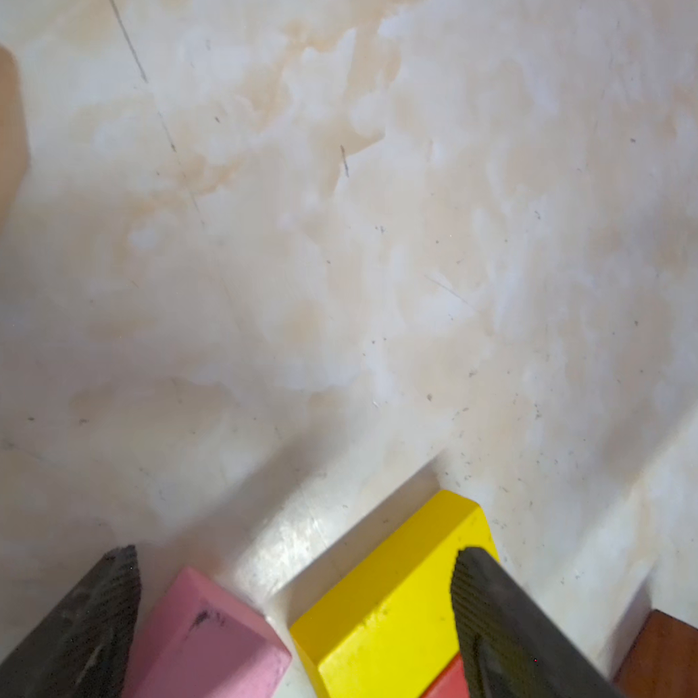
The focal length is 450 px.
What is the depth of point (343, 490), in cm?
12.3
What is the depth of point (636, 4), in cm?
19.6
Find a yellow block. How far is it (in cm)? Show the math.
Position in the image: (376, 642)
Edges: (358, 565), (447, 663)
Size in pixels = sqrt((447 - 358)^2 + (663 - 565)^2) = 132 px
Actual size ≈ 3.4 cm
Depth = focal length * actual size / size in pixels = 450 * 3.4 / 132 = 11.6 cm
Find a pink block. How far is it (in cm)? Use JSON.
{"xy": [210, 656], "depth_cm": 9.0}
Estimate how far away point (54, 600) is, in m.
0.090
